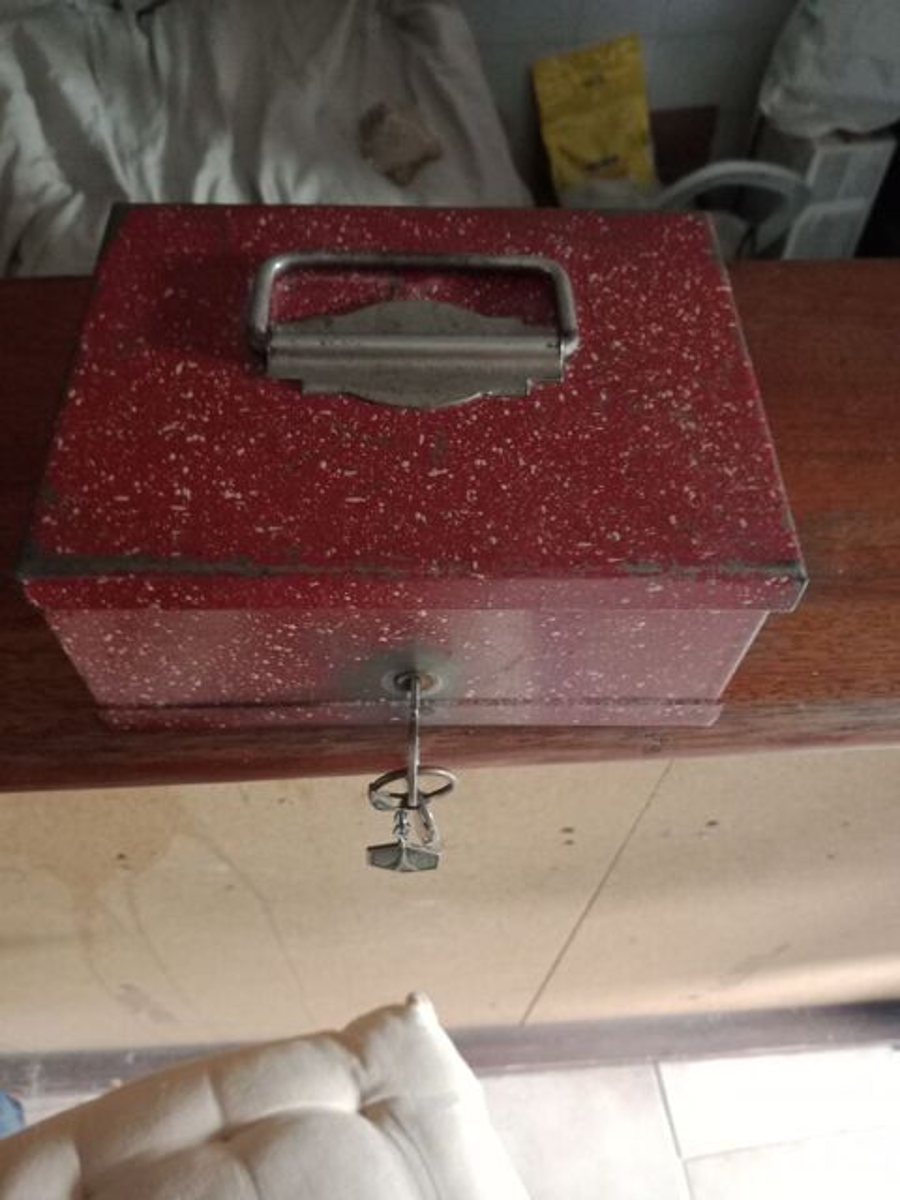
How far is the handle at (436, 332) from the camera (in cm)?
29.5
